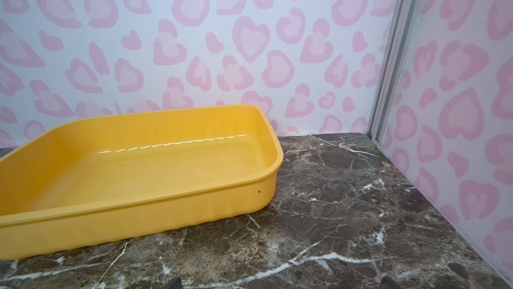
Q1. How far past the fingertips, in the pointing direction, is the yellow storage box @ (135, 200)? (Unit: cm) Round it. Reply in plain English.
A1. The approach-axis offset between the TCP and the yellow storage box @ (135, 200) is 10 cm.

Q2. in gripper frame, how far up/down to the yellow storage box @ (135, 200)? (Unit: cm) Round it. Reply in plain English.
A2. For the arm to point straight at the yellow storage box @ (135, 200), its up/down shift in the gripper frame is 4 cm down.

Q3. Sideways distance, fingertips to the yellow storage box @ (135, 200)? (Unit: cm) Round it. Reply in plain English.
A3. Measured left/right from the fingertips, the yellow storage box @ (135, 200) sits 15 cm to the left.

